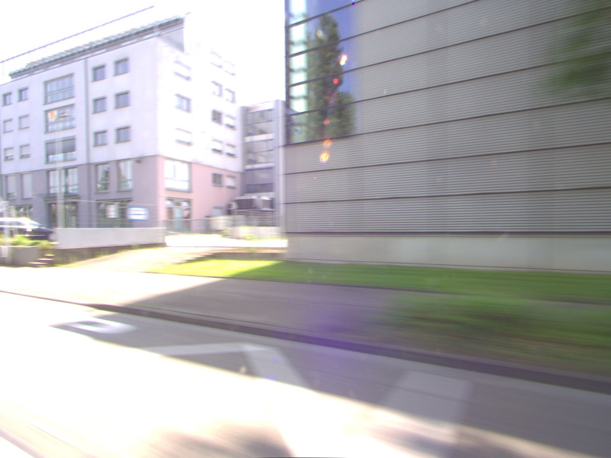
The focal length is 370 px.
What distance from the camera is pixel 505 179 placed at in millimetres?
10947

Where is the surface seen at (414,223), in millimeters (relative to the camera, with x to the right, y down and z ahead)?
(3538, -181, 12217)

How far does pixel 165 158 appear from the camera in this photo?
32.4 m

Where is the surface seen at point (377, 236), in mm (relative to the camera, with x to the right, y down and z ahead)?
(2467, 231, 12874)

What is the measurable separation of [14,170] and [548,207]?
163ft

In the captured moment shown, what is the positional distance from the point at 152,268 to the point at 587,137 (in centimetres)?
1400

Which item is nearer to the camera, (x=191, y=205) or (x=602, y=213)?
(x=602, y=213)

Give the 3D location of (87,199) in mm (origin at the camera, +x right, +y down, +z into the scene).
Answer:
(-20978, -2778, 35658)

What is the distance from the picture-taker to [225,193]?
131ft

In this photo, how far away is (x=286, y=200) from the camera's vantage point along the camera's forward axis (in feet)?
48.2

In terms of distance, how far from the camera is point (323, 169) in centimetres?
1388

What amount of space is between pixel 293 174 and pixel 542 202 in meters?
8.19

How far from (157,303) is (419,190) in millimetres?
8517

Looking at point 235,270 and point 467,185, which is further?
point 235,270

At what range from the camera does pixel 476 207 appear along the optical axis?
11.3m

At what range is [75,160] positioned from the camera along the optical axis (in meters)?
36.3

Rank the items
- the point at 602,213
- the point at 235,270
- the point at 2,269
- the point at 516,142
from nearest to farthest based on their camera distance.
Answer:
the point at 602,213, the point at 516,142, the point at 235,270, the point at 2,269

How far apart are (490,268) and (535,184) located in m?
2.57

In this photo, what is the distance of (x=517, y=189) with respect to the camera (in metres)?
10.8

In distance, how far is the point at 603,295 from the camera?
723 centimetres

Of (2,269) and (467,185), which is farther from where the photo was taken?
(2,269)

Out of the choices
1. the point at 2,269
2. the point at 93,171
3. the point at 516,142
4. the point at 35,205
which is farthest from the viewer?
the point at 35,205

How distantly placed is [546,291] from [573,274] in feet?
10.5
